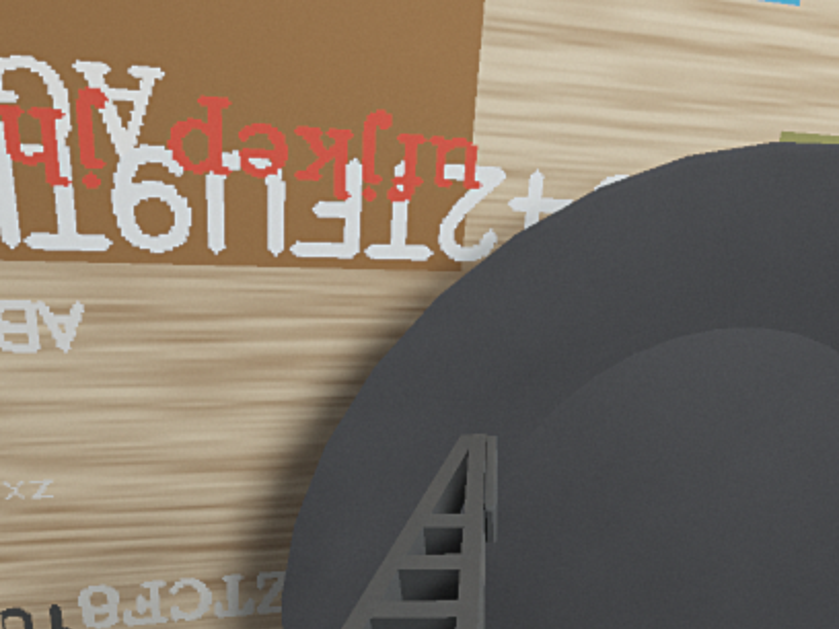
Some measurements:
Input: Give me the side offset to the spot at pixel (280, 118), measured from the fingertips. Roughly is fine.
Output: left: 84 millimetres
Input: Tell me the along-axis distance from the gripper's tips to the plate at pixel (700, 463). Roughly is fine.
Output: roughly 78 millimetres
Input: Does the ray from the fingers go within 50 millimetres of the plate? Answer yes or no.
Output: no
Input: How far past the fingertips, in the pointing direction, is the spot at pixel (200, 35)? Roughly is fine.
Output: roughly 72 millimetres
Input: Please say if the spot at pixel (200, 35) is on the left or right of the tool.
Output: left
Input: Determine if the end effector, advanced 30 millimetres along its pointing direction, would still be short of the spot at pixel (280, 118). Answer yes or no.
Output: yes
